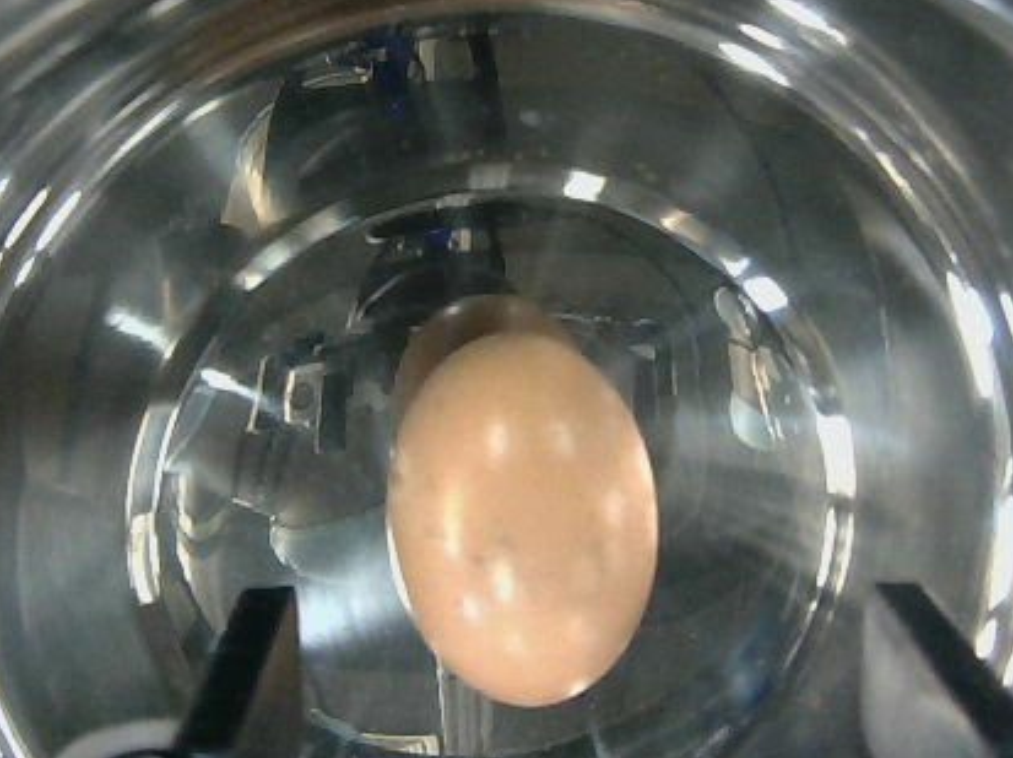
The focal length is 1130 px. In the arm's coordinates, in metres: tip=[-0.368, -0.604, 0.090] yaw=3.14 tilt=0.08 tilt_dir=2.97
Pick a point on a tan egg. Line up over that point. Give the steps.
Tan egg: pixel (523, 499)
Where the gripper would land: (577, 629)
Gap right in the image ~ -0.008 m
Gap up in the image ~ 0.023 m
Image right, in the arm's axes = (cos(yaw), sin(yaw)) = (cos(3.14), sin(3.14)) = (-1.000, 0.002)
Image up, in the arm's axes = (-sin(yaw), cos(yaw)) = (-0.002, -1.000)
Move = gap right * image right + gap up * image up = -0.008 * (-1.000, 0.002) + 0.023 * (-0.002, -1.000) = (0.008, -0.023) m
New position = tip + move = (-0.368, -0.604) + (0.008, -0.023) = (-0.360, -0.627) m
Distance to move = sqrt(0.008**2 + (-0.023)**2) = 0.024 m
Already lined up (within 0.02 m)? 0.024 >= 0.02, so no
